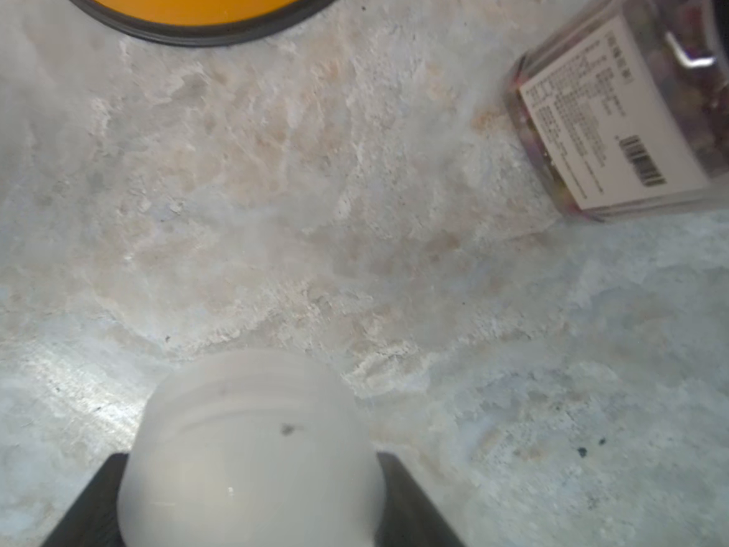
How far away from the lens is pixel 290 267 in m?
0.218

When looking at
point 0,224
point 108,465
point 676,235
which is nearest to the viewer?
point 108,465

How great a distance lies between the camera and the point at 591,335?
0.247m

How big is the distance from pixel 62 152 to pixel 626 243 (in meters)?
0.297

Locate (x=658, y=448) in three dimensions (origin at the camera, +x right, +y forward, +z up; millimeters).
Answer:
(136, 254, -78)

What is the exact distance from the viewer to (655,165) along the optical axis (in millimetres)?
176

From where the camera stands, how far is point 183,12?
17.9cm

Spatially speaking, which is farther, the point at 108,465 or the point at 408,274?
the point at 408,274

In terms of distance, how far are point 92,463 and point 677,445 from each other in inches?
11.54

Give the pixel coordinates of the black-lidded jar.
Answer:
[624, 124]

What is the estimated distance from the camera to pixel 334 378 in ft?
0.694

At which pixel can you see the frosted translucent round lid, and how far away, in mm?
(245,510), 82 mm

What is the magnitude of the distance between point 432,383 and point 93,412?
0.584 feet

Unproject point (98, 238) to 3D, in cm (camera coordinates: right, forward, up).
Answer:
(-14.2, 19.8, 1.7)

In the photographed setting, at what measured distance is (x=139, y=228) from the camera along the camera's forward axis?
0.202 metres

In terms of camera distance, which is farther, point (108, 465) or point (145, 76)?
point (145, 76)

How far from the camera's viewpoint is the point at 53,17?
0.189 metres

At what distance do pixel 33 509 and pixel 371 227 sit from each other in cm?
22.7

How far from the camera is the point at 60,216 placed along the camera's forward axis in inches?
7.62
